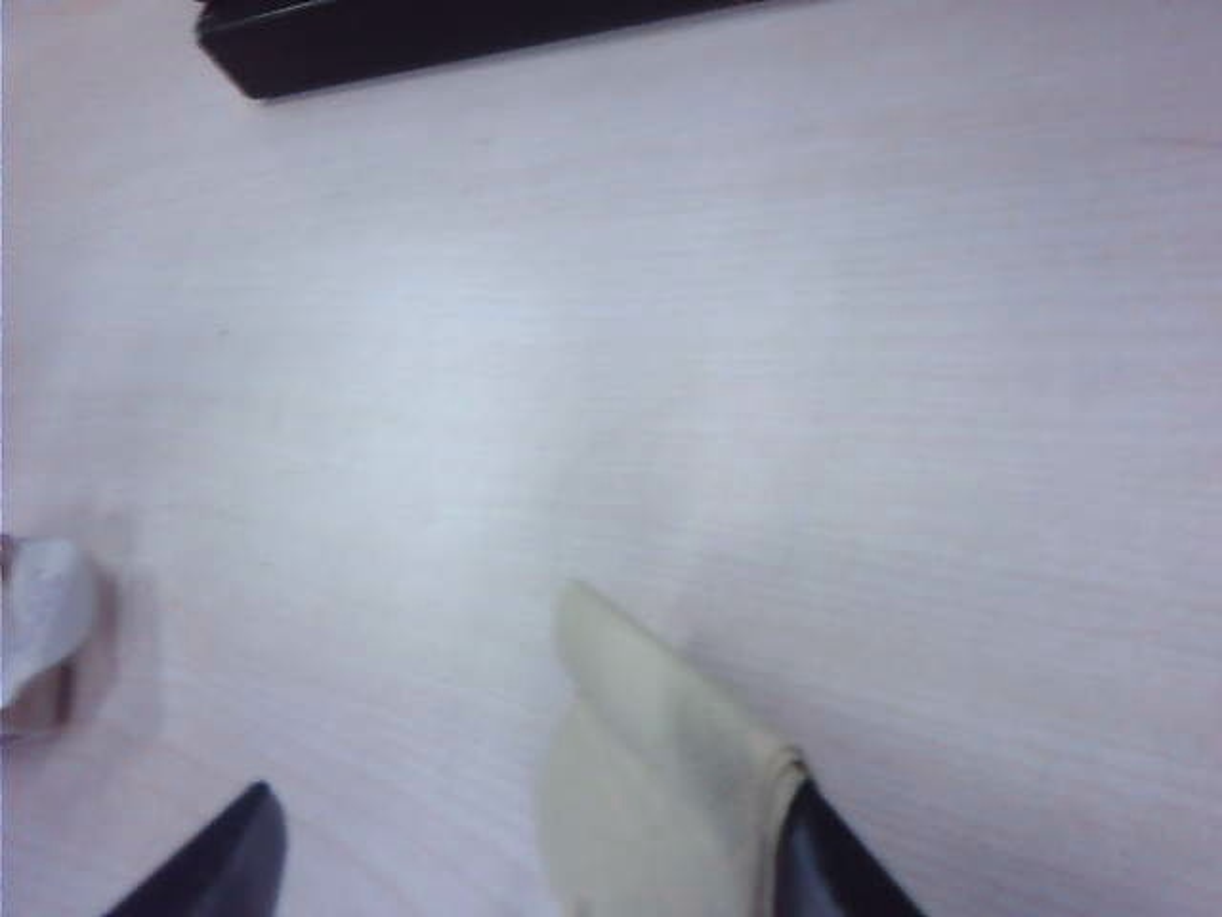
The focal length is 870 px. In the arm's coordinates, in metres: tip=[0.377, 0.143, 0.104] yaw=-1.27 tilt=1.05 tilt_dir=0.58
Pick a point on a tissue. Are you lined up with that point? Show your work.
Tissue: at (648, 767)
Spot straight below the gripper: (723, 820)
Offset right in the picture ≈ -0.016 m
Offset up in the picture ≈ 0.009 m
Picture right, in the arm's axes = (cos(yaw), sin(yaw)) = (cos(-1.27), sin(-1.27)) = (0.296, -0.955)
Picture up, in the arm's axes = (-sin(yaw), cos(yaw)) = (0.955, 0.296)
Move = offset right × picture right + offset up × picture up = -0.016 × (0.296, -0.955) + 0.009 × (0.955, 0.296) = (0.004, 0.018) m
New position = tip + move = (0.377, 0.143) + (0.004, 0.018) = (0.381, 0.161) m
Length of the move = √(0.004² + 0.018²) = 0.018 m
Lined up (within 0.02 m)? 0.018 < 0.02, so yes
